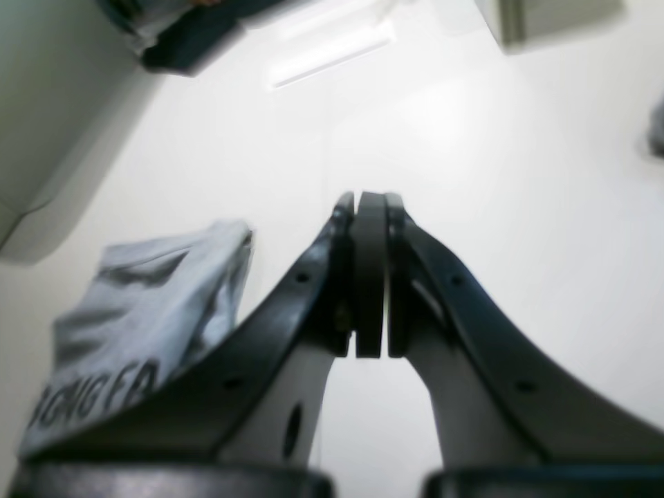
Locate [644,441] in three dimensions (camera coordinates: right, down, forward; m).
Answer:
(0.039, 0.024, 0.043)

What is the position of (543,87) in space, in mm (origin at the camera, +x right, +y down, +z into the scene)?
(233, -178, 392)

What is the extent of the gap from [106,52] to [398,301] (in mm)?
1038

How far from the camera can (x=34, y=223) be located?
0.699 m

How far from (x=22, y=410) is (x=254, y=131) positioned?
431 millimetres

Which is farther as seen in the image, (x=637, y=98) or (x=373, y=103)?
(x=373, y=103)

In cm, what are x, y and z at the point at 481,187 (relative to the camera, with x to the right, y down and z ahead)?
(14.3, -5.9, 34.6)

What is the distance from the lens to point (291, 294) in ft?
0.260

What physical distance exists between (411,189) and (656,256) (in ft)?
0.701

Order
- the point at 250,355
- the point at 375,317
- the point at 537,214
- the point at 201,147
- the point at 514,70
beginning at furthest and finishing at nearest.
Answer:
the point at 201,147
the point at 514,70
the point at 537,214
the point at 375,317
the point at 250,355

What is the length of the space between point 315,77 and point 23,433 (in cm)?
57.3

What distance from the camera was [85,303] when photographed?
0.484 m

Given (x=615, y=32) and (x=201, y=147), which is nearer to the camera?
(x=615, y=32)

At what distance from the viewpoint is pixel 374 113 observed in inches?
19.34

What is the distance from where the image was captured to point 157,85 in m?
0.892

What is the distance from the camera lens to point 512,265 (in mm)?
286

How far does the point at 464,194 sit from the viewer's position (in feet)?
1.150

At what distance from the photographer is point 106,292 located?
0.475m

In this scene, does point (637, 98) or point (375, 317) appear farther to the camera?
point (637, 98)

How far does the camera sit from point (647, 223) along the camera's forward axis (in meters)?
0.260

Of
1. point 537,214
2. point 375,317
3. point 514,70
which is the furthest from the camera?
point 514,70

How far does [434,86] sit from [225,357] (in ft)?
1.603

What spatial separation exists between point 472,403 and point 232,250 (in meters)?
0.364
